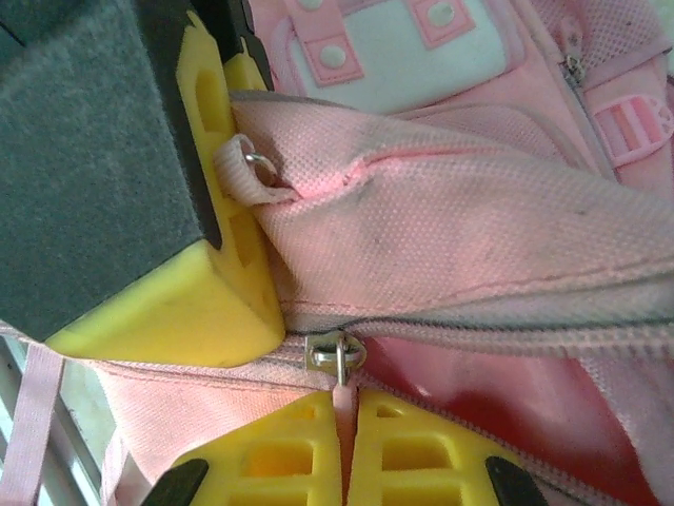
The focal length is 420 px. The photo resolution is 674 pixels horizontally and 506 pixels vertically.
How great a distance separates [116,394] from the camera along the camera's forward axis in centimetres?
10.5

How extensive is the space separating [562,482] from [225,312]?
0.229 feet

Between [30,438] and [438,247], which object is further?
[30,438]

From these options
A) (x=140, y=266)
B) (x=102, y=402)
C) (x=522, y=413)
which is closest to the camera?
(x=140, y=266)

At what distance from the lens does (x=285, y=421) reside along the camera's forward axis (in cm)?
7.6

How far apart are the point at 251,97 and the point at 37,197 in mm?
36

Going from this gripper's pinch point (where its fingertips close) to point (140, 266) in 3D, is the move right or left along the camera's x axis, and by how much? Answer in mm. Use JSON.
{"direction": "left", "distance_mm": 27}

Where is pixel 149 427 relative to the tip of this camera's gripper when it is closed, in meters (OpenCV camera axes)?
(-0.049, 0.008, 0.013)

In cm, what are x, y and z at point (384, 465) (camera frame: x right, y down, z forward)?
(0.8, 3.6, 7.1)

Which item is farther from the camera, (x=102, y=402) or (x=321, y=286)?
(x=102, y=402)

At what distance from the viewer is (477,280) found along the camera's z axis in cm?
6.4

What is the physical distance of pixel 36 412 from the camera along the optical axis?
0.853ft

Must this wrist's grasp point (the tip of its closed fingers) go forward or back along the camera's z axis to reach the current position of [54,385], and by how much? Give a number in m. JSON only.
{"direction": "forward", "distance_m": 0.169}

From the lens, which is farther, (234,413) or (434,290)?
(234,413)

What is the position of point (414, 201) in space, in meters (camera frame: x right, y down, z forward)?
(0.011, -0.008, 0.061)

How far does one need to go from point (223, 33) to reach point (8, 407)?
11.63 inches

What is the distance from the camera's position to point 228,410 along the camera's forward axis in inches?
3.81

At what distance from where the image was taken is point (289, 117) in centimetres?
6.7

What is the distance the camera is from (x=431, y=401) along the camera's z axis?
90mm

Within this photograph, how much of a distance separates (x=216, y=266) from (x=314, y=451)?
0.034 m

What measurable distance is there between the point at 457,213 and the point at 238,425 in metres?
0.071

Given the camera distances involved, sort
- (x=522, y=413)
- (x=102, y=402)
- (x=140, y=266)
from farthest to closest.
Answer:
(x=102, y=402) → (x=522, y=413) → (x=140, y=266)

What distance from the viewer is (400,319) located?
7.5cm

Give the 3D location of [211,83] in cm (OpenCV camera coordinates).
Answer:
(-2.0, -2.7, 6.5)

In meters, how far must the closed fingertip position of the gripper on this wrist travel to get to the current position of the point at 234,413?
0.025

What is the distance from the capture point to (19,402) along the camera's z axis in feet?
0.863
